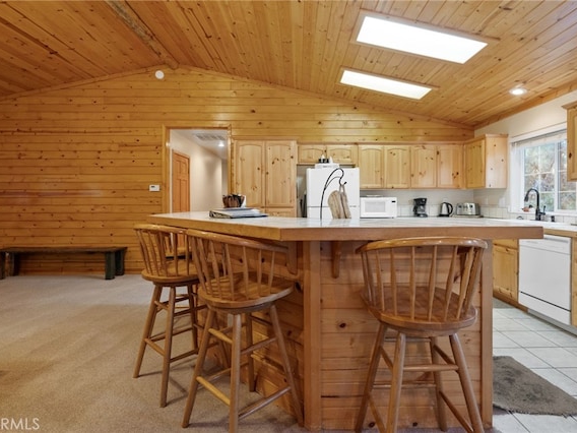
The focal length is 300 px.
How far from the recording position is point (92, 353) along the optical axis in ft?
7.67

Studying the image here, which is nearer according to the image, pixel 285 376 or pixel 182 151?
pixel 285 376

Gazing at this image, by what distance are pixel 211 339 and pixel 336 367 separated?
1088 mm

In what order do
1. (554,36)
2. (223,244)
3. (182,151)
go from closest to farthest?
(223,244) < (554,36) < (182,151)

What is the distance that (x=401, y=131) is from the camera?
4.79 meters

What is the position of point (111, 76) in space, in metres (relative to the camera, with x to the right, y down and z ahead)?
(-2.81, -2.23, 4.91)

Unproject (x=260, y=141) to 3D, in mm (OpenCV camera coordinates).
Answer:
(-413, -1127, 4533)

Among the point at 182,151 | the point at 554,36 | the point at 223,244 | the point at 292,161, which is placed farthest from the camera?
the point at 182,151

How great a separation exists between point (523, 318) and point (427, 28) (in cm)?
288

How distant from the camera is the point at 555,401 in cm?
162

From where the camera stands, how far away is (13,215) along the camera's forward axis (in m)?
5.00

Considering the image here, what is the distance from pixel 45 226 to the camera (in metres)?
4.99

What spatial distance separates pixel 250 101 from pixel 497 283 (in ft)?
14.2

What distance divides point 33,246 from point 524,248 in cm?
674

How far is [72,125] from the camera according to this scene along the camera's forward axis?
4940 mm

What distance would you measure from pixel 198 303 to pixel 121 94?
4205 mm

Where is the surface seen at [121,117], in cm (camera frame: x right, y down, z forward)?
(-267, -159, 493)

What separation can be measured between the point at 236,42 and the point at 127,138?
96.3 inches

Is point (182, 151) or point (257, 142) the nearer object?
point (257, 142)

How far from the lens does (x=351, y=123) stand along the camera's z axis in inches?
190

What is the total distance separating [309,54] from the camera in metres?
3.56

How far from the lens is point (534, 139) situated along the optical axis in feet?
11.8

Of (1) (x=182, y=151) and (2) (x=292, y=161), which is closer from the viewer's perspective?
(2) (x=292, y=161)
